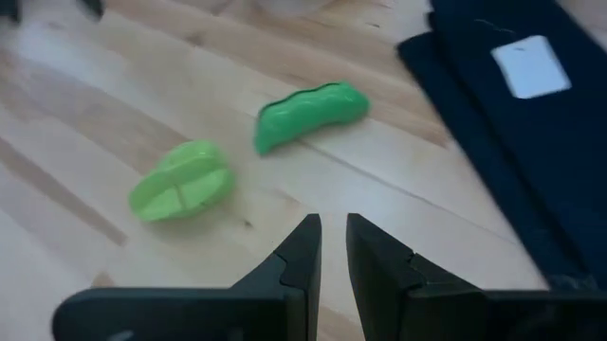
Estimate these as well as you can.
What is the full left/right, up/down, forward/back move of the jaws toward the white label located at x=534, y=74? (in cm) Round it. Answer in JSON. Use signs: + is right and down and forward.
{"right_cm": 16, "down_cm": -4, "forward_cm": 15}
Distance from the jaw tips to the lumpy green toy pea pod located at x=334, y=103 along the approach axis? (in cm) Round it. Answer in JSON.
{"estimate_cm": 14}
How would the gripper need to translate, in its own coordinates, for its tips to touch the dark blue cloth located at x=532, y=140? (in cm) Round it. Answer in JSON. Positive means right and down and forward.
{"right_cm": 15, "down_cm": 0, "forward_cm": 11}
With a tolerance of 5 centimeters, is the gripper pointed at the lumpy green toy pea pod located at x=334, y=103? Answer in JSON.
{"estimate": true}
